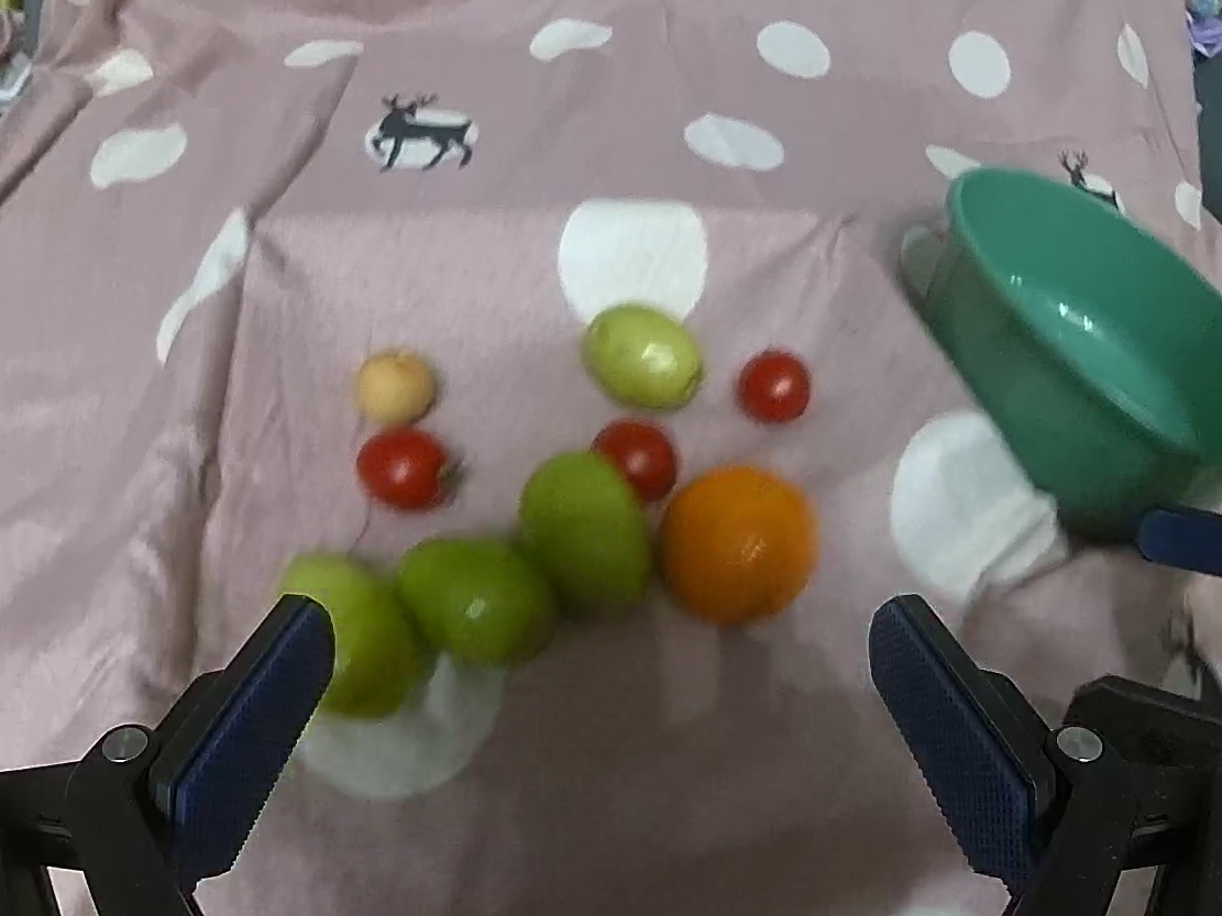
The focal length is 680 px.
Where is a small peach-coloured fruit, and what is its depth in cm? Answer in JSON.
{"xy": [394, 387], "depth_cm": 21.9}
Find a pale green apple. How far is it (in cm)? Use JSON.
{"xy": [645, 357], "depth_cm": 23.5}
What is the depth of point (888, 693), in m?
0.098
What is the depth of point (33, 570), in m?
0.162
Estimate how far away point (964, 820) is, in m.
0.068
